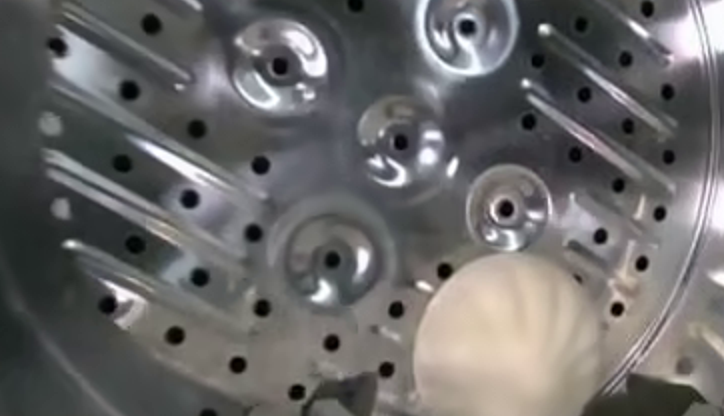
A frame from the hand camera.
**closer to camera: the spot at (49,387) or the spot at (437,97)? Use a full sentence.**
Of the spot at (49,387) and the spot at (437,97), the one in front from the camera's view is the spot at (49,387).

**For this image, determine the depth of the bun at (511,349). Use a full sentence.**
The distance between the lens and the bun at (511,349) is 22.3 cm.

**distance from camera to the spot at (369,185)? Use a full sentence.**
The z-distance from the camera to the spot at (369,185) is 25.4 cm.

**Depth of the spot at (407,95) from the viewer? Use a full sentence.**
The image puts the spot at (407,95) at a depth of 25.3 cm.

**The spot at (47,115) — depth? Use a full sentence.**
Measured from the camera, the spot at (47,115) is 23.8 cm away.

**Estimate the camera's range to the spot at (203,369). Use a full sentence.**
The z-distance from the camera to the spot at (203,369) is 25.2 cm.

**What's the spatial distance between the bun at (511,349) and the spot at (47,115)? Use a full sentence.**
The bun at (511,349) and the spot at (47,115) sit about 17.5 cm from each other.

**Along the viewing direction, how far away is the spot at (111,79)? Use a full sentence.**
The image puts the spot at (111,79) at a depth of 24.0 cm.

